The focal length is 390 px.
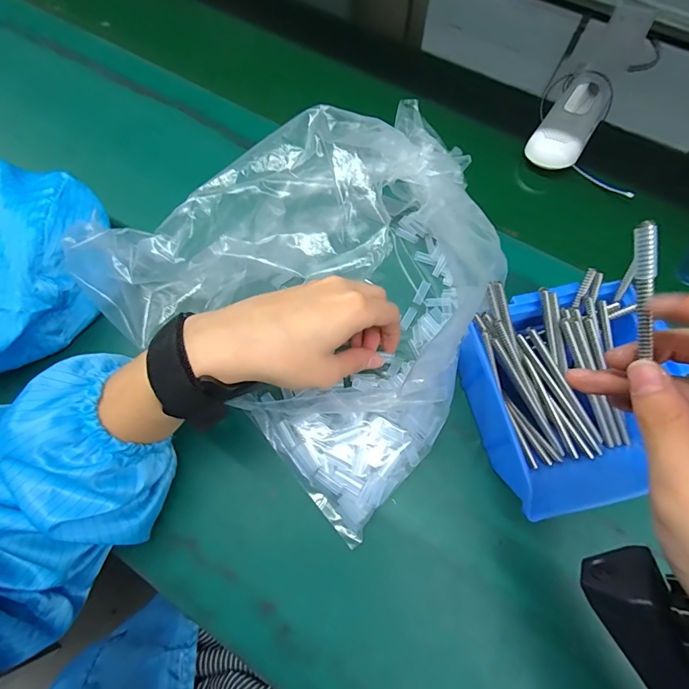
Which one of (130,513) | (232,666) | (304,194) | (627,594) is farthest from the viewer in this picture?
(232,666)

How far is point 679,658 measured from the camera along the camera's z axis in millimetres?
160

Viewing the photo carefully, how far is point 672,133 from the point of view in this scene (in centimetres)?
129.9

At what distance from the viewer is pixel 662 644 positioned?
0.540 ft

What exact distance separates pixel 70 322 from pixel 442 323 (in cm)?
30.6

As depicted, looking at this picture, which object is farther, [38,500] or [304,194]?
[304,194]

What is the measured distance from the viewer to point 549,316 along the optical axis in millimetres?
266

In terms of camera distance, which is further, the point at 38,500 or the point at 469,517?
the point at 469,517

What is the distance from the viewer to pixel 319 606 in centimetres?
25.6

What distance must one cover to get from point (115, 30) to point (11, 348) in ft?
1.53

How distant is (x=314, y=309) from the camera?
8.96 inches

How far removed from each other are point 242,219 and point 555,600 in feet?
1.14

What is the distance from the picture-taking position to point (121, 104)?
0.45 meters

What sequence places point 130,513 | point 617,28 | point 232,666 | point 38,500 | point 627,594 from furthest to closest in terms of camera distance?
point 617,28 → point 232,666 → point 130,513 → point 38,500 → point 627,594

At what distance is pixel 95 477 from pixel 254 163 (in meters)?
0.22

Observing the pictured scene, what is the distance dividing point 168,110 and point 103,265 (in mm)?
247

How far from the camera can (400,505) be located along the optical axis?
0.920 feet

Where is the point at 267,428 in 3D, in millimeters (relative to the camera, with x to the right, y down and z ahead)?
(-55, 61, 281)

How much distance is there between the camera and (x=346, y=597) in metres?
0.26

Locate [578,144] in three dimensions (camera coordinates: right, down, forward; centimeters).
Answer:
(23.2, -19.8, 38.5)

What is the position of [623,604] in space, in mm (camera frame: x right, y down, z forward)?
(120, 112, 168)

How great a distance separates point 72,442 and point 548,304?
30.1cm

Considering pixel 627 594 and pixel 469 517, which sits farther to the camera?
pixel 469 517
